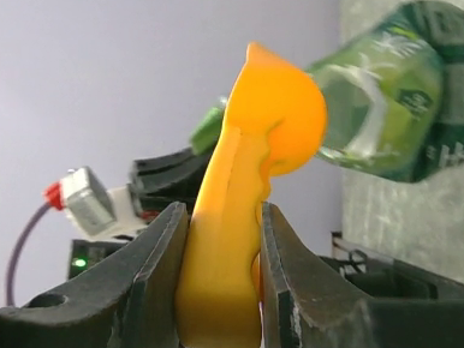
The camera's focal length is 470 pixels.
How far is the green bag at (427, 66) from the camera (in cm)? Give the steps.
Actual span ≈ 13.6 cm
Endpoints: (405, 3), (461, 160)
Span in the image = sqrt((461 - 405)^2 + (160 - 3)^2) = 167 px
Depth = focal length * actual span / span in the image = 470 * 13.6 / 167 = 38.3 cm
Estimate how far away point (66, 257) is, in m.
0.860
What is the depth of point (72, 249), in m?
0.427
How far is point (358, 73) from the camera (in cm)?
31.8
